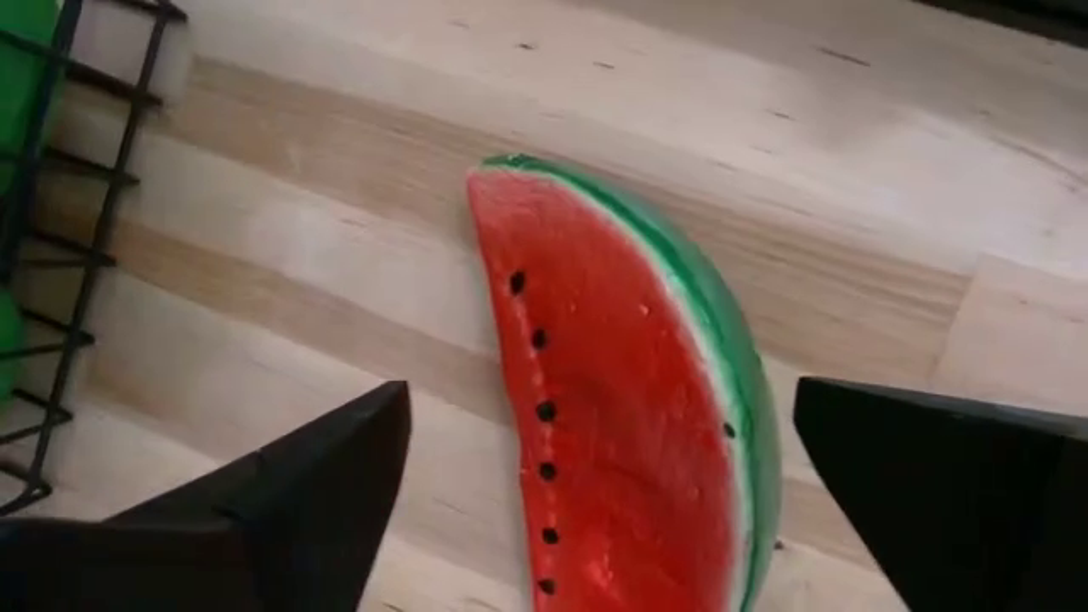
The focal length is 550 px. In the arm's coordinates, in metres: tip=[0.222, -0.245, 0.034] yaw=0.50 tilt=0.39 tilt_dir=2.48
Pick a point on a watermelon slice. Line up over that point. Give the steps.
Watermelon slice: pixel (633, 368)
Where the gripper would land: (613, 386)
Offset right in the picture ≈ 0.005 m
Offset up in the picture ≈ 0.004 m
Picture right, in the arm's axes = (cos(yaw), sin(yaw)) = (cos(0.50), sin(0.50)) = (0.878, 0.479)
Picture up, in the arm's axes = (-sin(yaw), cos(yaw)) = (-0.479, 0.878)
Move = offset right × picture right + offset up × picture up = 0.005 × (0.878, 0.479) + 0.004 × (-0.479, 0.878) = (0.002, 0.006) m
Target = tip + move = (0.222, -0.245) + (0.002, 0.006) = (0.224, -0.239) m
Length of the move = √(0.002² + 0.006²) = 0.006 m
Lined up before moving (within 0.02 m)? 0.006 < 0.02, so yes
